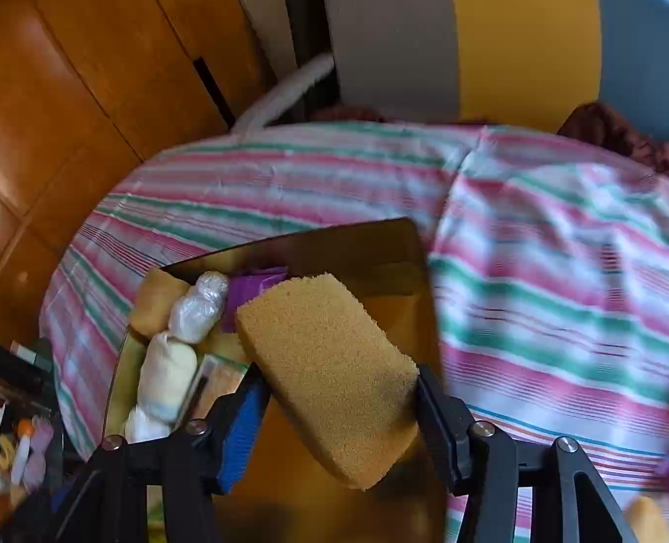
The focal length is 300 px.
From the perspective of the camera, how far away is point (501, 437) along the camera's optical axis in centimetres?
6.5

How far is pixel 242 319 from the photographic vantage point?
11.1cm

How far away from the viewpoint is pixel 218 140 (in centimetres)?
51.3

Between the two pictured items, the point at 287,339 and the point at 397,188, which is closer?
the point at 287,339

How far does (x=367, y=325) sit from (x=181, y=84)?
1131mm

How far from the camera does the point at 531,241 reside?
0.23m

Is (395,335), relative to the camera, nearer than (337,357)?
No

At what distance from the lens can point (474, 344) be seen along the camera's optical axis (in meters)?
0.20

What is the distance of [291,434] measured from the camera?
198 mm

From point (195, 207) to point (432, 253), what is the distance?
34.9 cm

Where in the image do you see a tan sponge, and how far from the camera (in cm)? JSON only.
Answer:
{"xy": [328, 372], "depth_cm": 10.3}

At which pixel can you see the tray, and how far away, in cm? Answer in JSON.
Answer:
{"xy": [340, 524], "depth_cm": 15.0}

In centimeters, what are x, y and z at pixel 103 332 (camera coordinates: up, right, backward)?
(-8.2, -33.0, -33.2)

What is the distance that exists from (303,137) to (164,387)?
14.46 inches

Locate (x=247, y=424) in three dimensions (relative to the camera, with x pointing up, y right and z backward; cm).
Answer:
(-4.9, -2.8, -8.5)

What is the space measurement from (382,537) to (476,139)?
450 mm

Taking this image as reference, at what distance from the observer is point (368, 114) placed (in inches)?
25.52

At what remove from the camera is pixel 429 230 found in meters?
0.26

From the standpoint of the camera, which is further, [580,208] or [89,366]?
[89,366]
